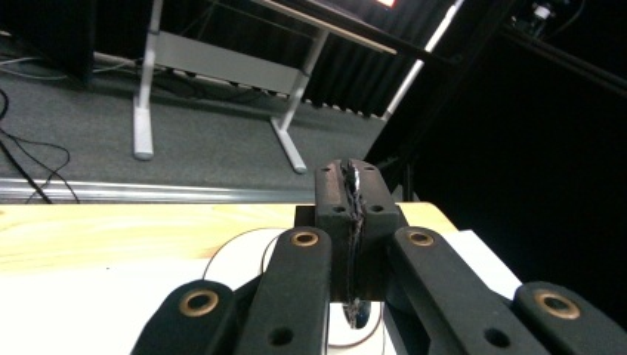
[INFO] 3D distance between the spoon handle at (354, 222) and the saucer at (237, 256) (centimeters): 25.9
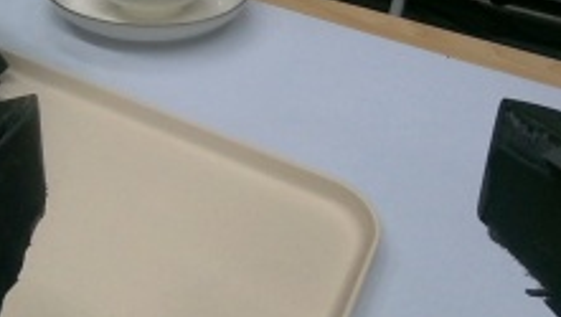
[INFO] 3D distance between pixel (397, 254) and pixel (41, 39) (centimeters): 31.1
